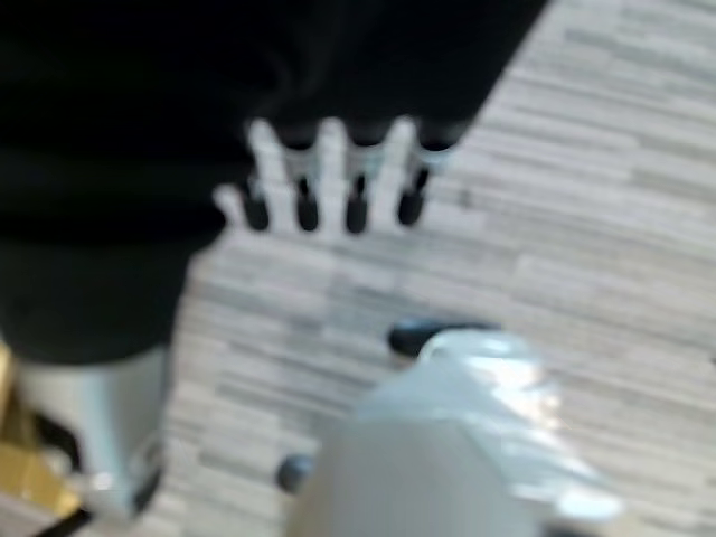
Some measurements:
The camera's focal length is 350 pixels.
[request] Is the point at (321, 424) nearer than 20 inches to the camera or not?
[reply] Nope
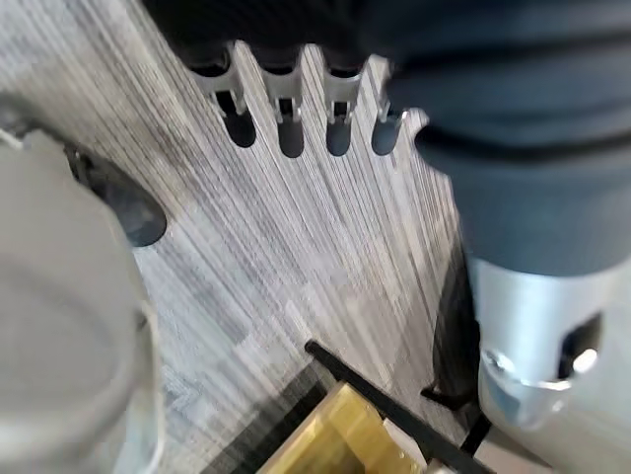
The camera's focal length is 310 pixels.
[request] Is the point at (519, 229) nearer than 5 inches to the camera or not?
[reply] Yep
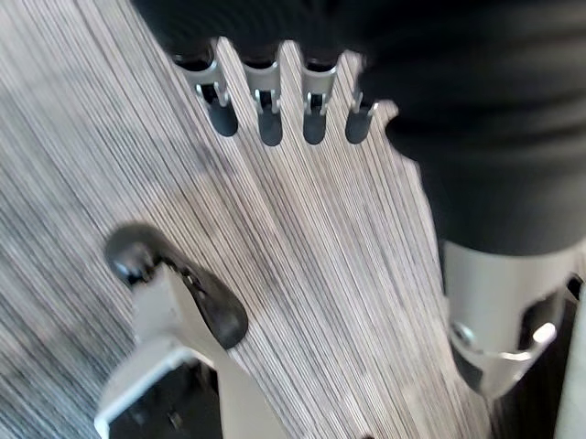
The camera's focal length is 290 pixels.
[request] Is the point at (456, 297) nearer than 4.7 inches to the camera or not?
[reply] Yep
